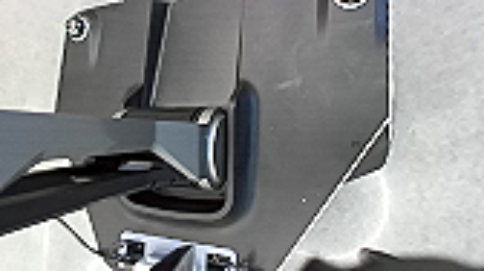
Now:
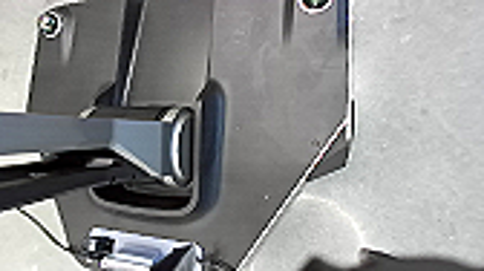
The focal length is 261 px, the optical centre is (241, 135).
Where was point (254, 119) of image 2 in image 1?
[289, 120]
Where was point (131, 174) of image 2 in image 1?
[170, 177]
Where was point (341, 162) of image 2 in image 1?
[379, 163]
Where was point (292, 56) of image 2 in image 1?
[328, 53]
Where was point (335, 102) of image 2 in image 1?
[375, 101]
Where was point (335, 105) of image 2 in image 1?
[375, 105]
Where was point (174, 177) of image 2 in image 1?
[209, 180]
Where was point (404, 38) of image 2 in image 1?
[437, 32]
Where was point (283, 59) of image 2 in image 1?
[318, 56]
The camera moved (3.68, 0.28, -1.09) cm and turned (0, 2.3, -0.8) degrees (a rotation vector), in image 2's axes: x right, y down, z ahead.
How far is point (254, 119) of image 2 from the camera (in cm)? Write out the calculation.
Same point in image 1: (289, 120)
Lens distortion: small
With the camera's turn undone = (289, 120) rotated by (0, -2.3, 0.8) degrees = (278, 121)
Shift in x = 278 − 254 = 24 px
Pixels from centre = 278 − 241 = 37 px
Depth = (focal length × move right − pixels from centre × move ahead) ÷ shift = (261 × 3.68 − 37 × (-1.09)) ÷ 24 = (960.48 − (-40.33)) ÷ 24 = 1000.81 ÷ 24 = 41.7 cm
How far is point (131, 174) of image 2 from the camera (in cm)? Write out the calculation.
Same point in image 1: (170, 177)
Lens distortion: small
With the camera's turn undone = (170, 177) rotated by (0, -2.3, 0.8) degrees = (158, 176)
Shift in x = 158 − 131 = 27 px
Pixels from centre = 158 − 241 = -83 px
Depth = (focal length × move right − pixels from centre × move ahead) ÷ shift = (261 × 3.68 − (-83) × (-1.09)) ÷ 27 = (960.48 − 90.47) ÷ 27 = 870.01 ÷ 27 = 32.2 cm
